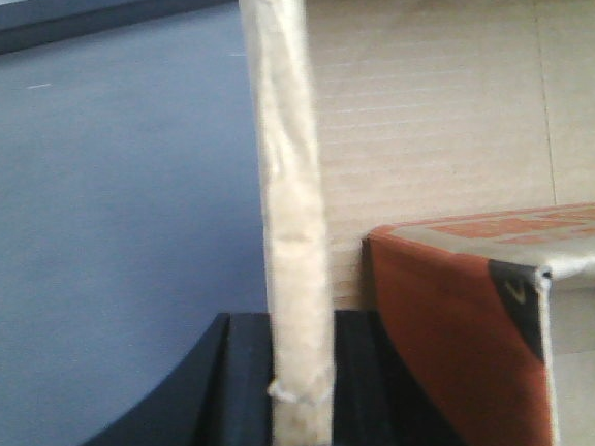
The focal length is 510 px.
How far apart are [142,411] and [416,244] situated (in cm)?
9.1

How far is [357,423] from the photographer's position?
3.02 inches

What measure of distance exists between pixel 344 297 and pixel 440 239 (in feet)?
0.370

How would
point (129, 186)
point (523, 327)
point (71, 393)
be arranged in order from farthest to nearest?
point (129, 186)
point (71, 393)
point (523, 327)

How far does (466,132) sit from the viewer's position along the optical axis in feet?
0.867

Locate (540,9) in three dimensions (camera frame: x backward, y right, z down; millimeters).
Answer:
(-274, 131, -115)

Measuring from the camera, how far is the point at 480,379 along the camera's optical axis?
0.383ft

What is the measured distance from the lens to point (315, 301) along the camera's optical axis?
8.8cm

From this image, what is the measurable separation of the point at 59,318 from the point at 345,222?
0.366 metres

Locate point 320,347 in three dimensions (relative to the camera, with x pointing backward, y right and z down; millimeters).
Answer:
(-85, 4, 20)

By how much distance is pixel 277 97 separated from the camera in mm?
85

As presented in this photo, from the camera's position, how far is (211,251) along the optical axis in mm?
569

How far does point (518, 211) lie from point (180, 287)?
1.242ft

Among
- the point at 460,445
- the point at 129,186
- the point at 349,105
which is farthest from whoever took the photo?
the point at 129,186

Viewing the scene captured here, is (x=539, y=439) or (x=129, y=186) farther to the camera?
(x=129, y=186)

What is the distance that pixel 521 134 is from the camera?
10.68 inches

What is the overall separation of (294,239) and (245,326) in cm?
2.3

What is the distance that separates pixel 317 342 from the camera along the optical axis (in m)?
0.085

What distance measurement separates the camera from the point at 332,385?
0.274 feet

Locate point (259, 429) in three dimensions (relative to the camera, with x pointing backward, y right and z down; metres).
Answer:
(-0.078, -0.006, 0.031)

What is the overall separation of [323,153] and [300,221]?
0.166m

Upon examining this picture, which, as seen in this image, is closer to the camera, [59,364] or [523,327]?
[523,327]
